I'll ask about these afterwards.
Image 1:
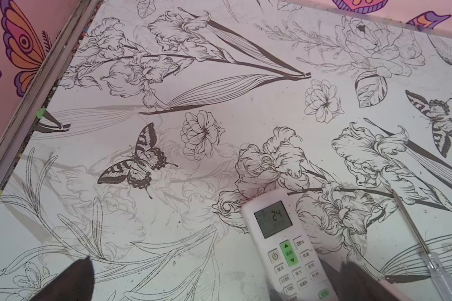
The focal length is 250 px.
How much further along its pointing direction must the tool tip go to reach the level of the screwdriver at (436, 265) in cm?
11.7

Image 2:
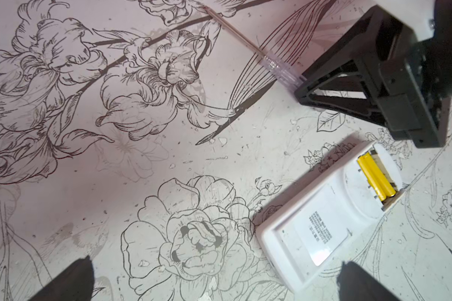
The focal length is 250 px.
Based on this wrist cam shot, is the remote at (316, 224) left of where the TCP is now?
Nope

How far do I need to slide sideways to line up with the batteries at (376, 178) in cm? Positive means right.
15.3

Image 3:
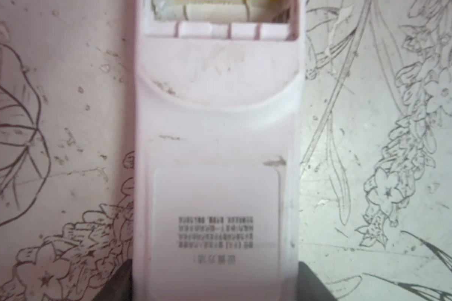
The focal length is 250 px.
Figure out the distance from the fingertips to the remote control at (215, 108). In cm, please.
6.0

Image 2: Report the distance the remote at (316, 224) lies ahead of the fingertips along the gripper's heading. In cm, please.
9.2

